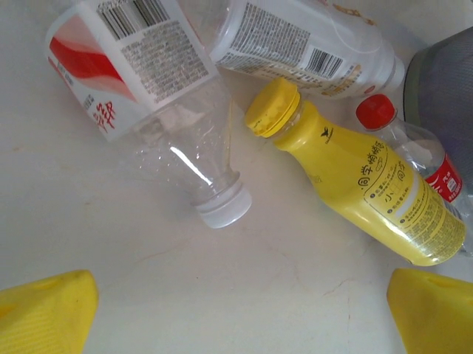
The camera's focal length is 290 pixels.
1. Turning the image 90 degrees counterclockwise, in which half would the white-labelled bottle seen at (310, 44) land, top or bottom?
top
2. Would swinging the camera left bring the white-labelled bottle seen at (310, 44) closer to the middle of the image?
no
